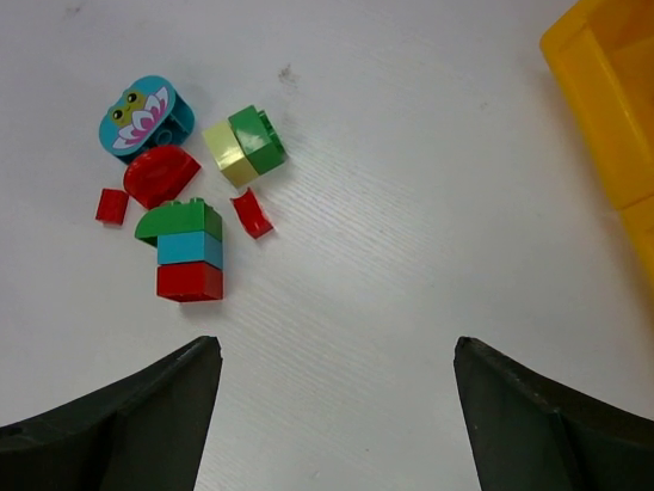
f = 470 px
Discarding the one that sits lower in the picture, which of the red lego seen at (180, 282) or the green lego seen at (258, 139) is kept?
The green lego.
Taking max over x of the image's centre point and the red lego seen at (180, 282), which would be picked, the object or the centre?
The centre.
